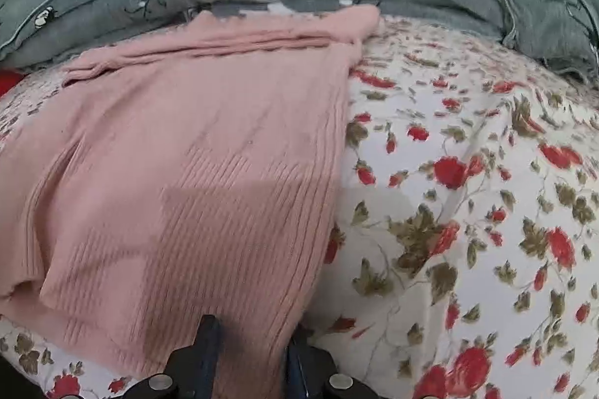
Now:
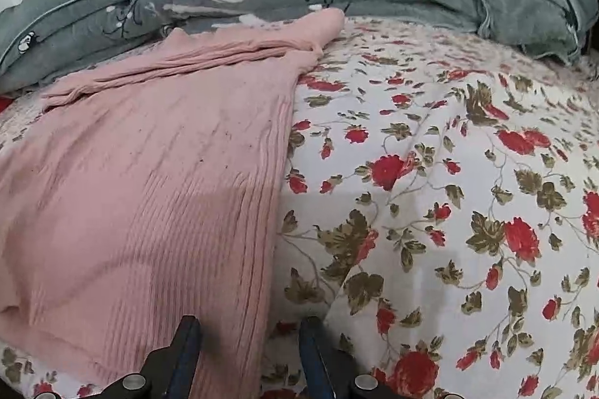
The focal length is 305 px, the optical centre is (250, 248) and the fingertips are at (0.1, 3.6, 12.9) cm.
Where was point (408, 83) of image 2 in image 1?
[452, 87]
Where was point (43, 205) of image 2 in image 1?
[68, 179]
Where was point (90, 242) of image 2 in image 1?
[126, 221]
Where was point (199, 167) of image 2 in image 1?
[248, 150]
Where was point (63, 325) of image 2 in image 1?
[85, 310]
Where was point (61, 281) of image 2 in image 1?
[86, 261]
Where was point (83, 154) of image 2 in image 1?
[114, 128]
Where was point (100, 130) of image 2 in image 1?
[131, 106]
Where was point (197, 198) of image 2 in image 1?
[250, 181]
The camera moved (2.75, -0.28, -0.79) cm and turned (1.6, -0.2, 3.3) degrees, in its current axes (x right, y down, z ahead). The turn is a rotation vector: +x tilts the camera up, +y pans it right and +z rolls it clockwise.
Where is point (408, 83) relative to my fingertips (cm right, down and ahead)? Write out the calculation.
In image 1: (452, 87)
Lens distortion: too large to triangulate
Depth ≈ 16.3 cm
Right of the camera ≈ 10.7 cm
Down from the camera ≈ -11.2 cm
Offset = (right, down, depth) - fingertips = (10.7, -11.2, 16.3) - (0.1, 3.6, 12.9) = (10.6, -14.8, 3.4) cm
Is that point where the fingertips would close? no
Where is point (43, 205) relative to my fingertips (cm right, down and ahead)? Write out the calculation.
In image 1: (68, 179)
Lens distortion: too large to triangulate
Depth ≈ 17.5 cm
Right of the camera ≈ -14.4 cm
Down from the camera ≈ -3.0 cm
Offset = (right, down, depth) - fingertips = (-14.4, -3.0, 17.5) - (0.1, 3.6, 12.9) = (-14.5, -6.6, 4.6) cm
Is that point where the fingertips would close? no
